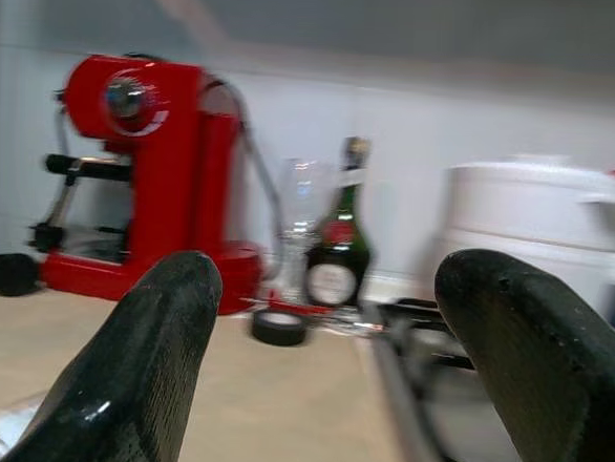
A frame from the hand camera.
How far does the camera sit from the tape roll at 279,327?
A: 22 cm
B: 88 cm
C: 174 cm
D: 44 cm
D
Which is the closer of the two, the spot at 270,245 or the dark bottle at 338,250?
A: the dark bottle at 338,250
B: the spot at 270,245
A
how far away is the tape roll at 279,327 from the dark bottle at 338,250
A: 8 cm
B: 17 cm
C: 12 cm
B
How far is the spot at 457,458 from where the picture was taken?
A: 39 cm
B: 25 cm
B
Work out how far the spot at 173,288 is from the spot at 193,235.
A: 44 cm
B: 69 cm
A
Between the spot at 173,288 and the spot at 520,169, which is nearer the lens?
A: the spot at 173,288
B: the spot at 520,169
A
